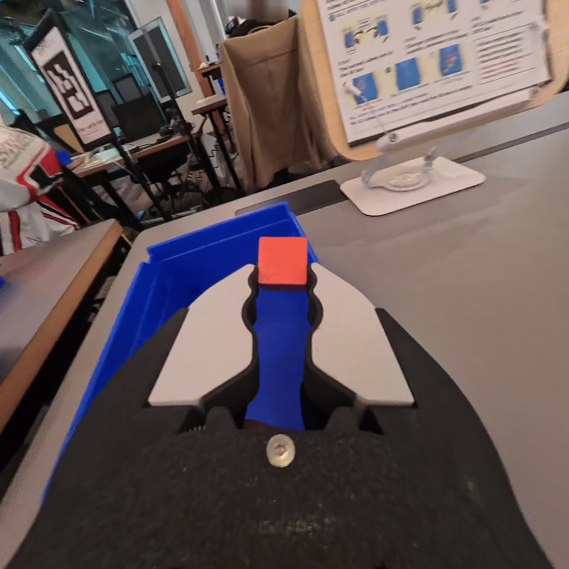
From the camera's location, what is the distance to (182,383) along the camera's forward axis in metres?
0.07

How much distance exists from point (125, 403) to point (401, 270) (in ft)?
1.12

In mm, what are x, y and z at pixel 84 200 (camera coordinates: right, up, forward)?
(-873, 365, 1040)

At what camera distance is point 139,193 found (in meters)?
3.38

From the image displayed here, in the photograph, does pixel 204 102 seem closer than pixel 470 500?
No

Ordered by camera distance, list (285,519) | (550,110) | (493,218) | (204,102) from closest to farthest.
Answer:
(285,519)
(493,218)
(550,110)
(204,102)

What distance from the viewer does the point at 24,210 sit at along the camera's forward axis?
0.79 m

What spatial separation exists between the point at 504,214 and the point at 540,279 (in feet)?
0.45

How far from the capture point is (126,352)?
24.0 centimetres

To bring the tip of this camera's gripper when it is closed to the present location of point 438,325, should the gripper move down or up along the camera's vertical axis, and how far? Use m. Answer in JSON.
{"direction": "down", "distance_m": 0.055}

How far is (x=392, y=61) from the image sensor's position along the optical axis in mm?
313

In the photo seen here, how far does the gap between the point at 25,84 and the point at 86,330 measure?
22.840ft

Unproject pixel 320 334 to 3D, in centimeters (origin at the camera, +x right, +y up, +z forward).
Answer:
(1.2, -1.7, 8.2)

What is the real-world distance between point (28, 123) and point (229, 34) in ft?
4.42

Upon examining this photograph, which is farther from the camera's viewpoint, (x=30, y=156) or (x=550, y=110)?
(x=550, y=110)

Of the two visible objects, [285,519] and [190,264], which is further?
[190,264]

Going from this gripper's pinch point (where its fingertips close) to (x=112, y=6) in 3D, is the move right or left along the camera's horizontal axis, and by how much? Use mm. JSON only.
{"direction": "left", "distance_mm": 2604}

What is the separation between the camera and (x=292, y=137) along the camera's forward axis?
1.57m

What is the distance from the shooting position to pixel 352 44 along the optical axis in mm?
309

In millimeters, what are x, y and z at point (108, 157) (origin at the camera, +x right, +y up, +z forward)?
(-1527, 1107, 2076)

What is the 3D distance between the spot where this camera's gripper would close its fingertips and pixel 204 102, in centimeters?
247.9

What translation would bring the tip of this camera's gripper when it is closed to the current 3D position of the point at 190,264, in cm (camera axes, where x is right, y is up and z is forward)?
(-14.3, 2.1, 22.2)

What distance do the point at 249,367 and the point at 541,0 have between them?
1.860 feet

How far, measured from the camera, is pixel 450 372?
0.23 m

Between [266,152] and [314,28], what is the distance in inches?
55.25

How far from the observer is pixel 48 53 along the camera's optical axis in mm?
734

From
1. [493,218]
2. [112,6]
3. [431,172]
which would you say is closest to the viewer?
[493,218]
